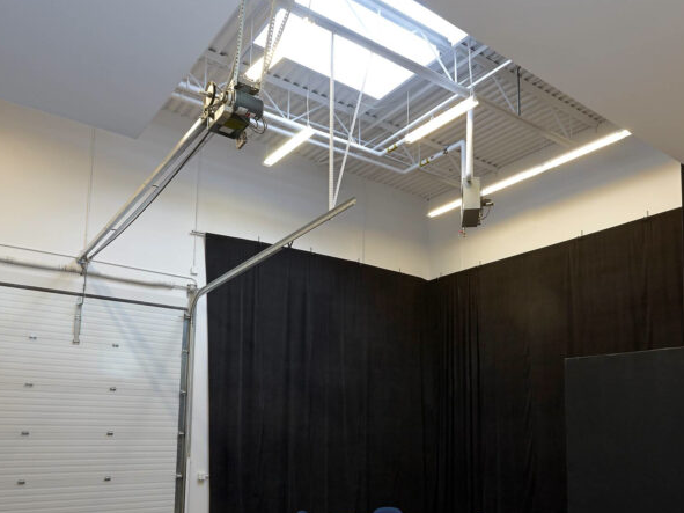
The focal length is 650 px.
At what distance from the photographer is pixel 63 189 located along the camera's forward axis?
343 inches

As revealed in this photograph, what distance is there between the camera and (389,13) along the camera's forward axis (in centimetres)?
728

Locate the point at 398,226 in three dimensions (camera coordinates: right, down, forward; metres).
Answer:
(1.07, -0.56, 12.25)

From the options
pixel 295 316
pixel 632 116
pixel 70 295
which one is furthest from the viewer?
pixel 295 316

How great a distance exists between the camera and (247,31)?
7.73 metres

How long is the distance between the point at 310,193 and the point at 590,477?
803 centimetres

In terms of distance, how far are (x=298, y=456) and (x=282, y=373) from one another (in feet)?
4.24

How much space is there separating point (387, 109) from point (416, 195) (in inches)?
134

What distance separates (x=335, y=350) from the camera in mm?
10801

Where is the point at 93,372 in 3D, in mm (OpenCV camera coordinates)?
(-3228, 1508, 8564)

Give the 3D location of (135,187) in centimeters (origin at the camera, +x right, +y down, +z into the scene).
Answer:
(-289, -97, 933)

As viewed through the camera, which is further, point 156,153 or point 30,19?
point 156,153

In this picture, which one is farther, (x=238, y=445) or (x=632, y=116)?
(x=238, y=445)

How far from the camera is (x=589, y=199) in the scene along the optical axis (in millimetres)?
9677

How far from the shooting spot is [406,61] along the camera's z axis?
23.6 feet

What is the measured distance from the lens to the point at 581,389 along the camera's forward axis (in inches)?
158

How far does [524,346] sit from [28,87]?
805cm

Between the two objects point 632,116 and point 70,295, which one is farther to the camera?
point 70,295

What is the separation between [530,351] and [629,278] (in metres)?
1.90

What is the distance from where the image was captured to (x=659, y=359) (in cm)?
362

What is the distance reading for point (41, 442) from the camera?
7.98 m

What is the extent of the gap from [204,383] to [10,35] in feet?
22.1

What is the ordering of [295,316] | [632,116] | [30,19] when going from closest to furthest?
[30,19] < [632,116] < [295,316]
